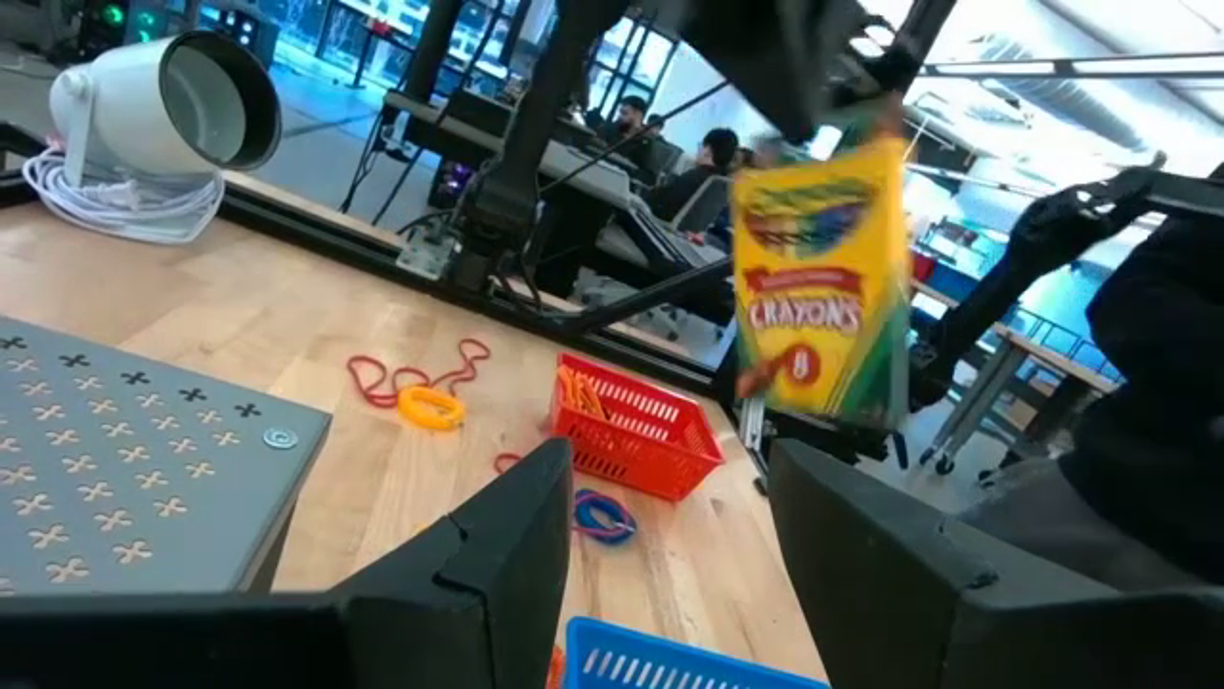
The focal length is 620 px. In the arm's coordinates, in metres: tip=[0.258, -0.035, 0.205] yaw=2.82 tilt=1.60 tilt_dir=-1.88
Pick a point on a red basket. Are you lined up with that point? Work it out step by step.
Red basket: pixel (647, 448)
Where the gripper would land if lowered straight down: below the image
Gap right in the image ≈ 0.087 m
Gap up in the image ≈ 0.364 m
Image right, in the arm's axes = (cos(yaw), sin(yaw)) = (cos(2.82), sin(2.82)) = (-0.949, 0.316)
Image up, in the arm's axes = (-sin(yaw), cos(yaw)) = (-0.316, -0.949)
Move = gap right × image right + gap up × image up = 0.087 × (-0.949, 0.316) + 0.364 × (-0.316, -0.949) = (-0.198, -0.318) m
Target = tip + move = (0.258, -0.035) + (-0.198, -0.318) = (0.060, -0.353) m
Distance to move = √((-0.198)² + (-0.318)²) = 0.375 m
Lined up (within 0.02 m)? 0.375 ≥ 0.02, so no
